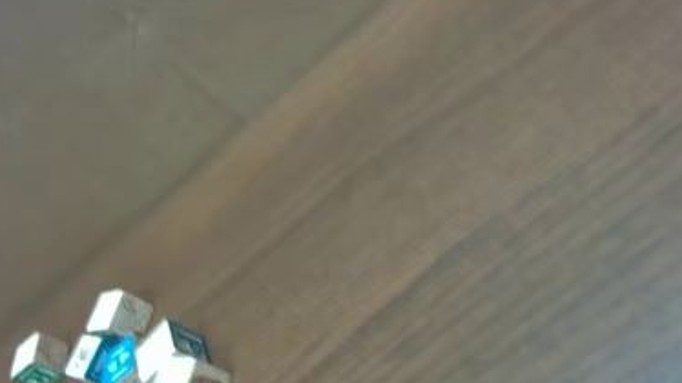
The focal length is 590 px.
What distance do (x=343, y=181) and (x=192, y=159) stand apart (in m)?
0.21

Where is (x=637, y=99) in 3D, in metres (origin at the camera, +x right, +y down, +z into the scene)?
(0.136, -0.042, 0.269)

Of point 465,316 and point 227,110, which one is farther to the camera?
point 227,110

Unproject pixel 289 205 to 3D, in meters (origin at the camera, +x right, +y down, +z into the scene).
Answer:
(-0.035, 0.010, 0.408)

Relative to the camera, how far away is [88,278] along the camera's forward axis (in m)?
0.56

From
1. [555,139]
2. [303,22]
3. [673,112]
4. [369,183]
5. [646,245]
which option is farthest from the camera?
[303,22]

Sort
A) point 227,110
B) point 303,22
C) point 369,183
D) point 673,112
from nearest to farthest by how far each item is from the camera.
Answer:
point 673,112 → point 369,183 → point 303,22 → point 227,110

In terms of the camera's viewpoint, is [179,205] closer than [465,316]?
No

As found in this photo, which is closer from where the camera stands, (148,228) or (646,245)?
(646,245)

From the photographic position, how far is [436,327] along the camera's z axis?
269mm

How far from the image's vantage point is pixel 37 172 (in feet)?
1.71

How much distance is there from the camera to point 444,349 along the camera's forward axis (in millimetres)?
260

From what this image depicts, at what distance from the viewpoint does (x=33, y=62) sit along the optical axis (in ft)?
1.51

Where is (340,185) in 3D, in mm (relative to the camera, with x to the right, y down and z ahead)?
(0, -3, 382)

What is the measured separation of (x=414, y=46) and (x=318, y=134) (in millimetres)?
91

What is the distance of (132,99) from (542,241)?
1.182 feet

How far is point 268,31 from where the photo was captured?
47.5 cm

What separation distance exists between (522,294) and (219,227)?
0.27 meters

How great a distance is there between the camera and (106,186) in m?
0.54

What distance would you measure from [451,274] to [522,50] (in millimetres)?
143

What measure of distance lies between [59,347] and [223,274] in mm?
189

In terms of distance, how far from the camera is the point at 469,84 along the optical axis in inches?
13.96

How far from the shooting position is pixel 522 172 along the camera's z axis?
289 mm
